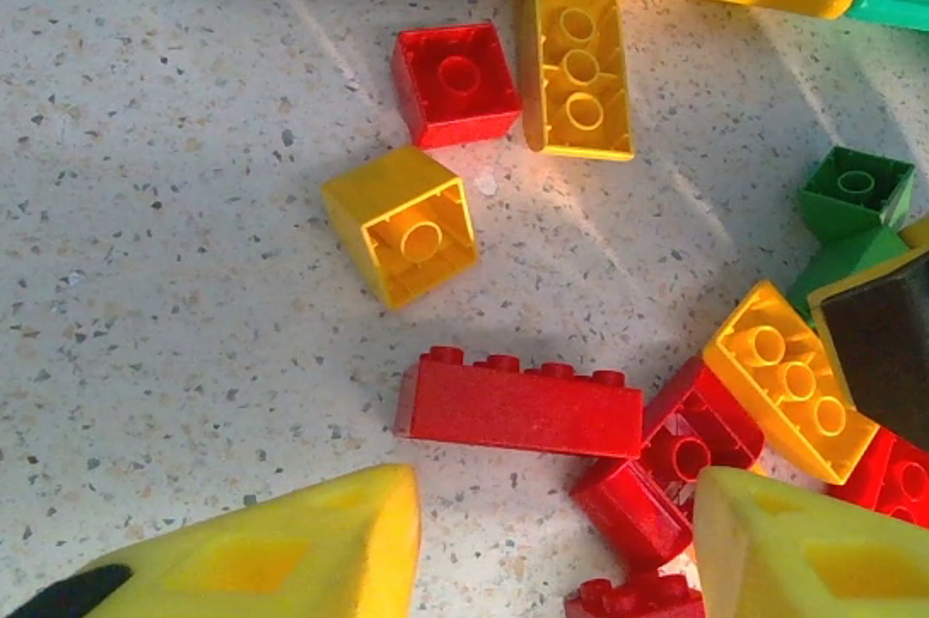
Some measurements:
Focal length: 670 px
Suppose a half-photo thumbnail must exclude the green brick at 859,192. Which half, left or right, should it show? Format: JSON
=> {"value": "left"}
Is the pixel column number of the green brick at 859,192 higher than that of the image's centre column? Format: JSON
=> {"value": "yes"}
